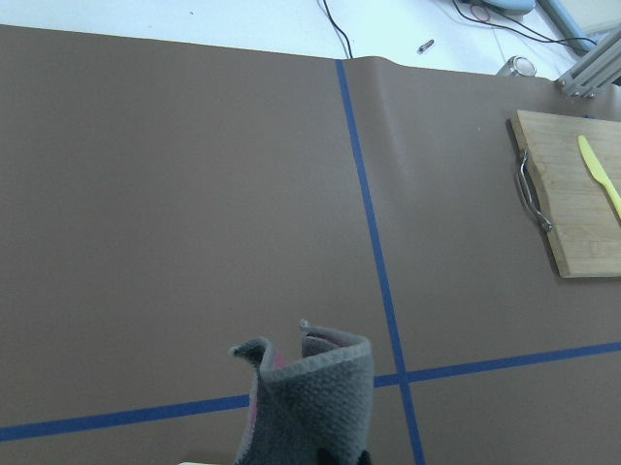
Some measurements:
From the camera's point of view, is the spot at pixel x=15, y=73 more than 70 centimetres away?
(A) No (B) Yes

(A) No

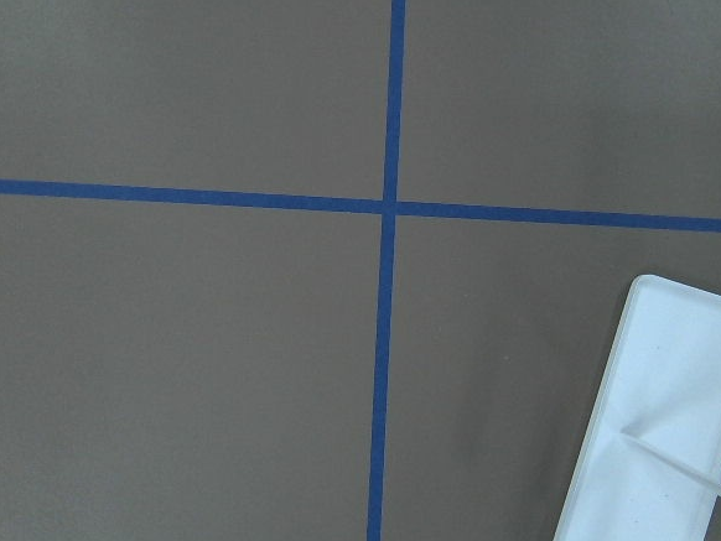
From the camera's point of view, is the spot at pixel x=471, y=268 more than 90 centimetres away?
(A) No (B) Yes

(A) No

